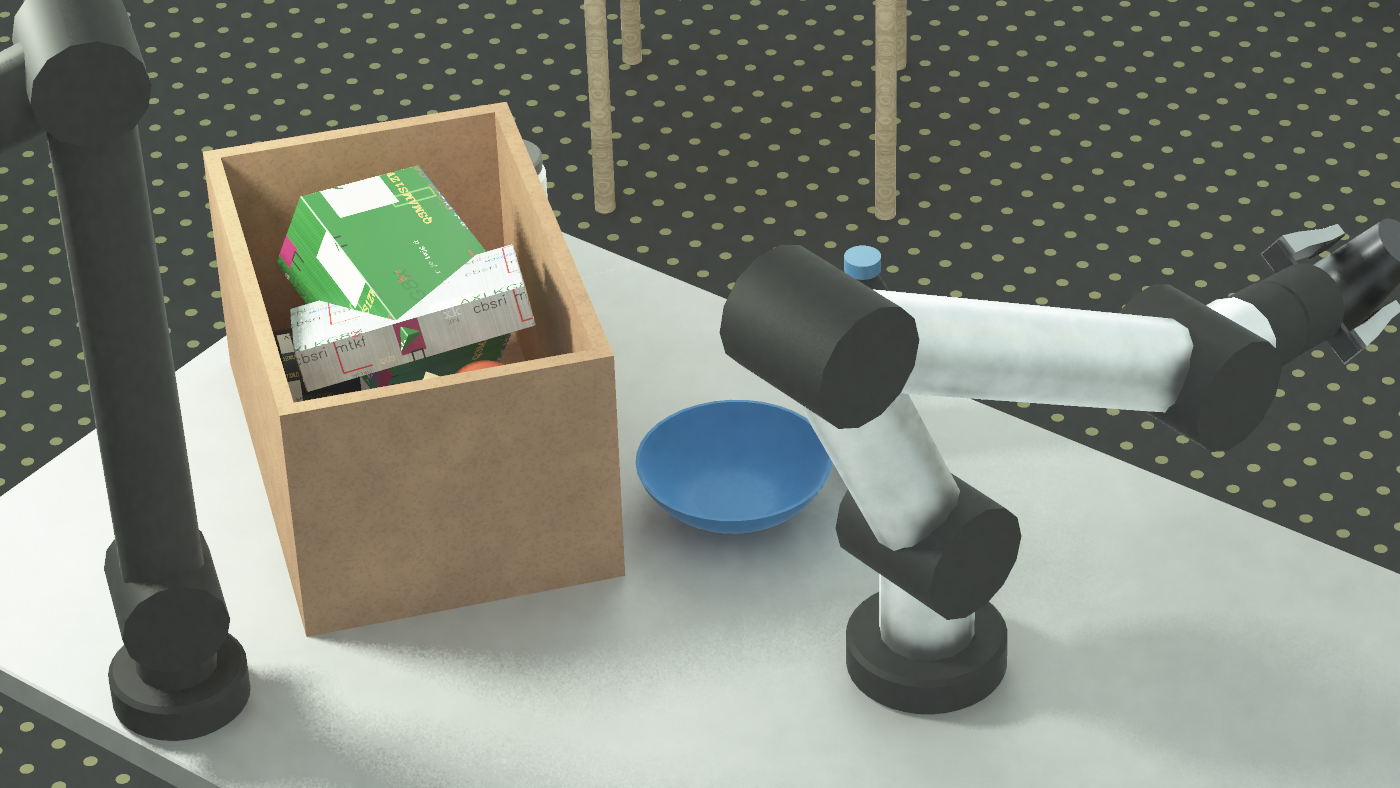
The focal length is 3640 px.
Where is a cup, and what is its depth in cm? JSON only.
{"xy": [1366, 270], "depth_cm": 297.5}
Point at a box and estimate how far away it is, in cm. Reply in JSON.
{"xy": [439, 317], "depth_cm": 286.5}
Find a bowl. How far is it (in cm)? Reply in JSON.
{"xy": [733, 465], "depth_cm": 302.8}
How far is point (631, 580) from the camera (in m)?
2.92
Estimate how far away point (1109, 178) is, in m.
4.96
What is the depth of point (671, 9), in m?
5.34
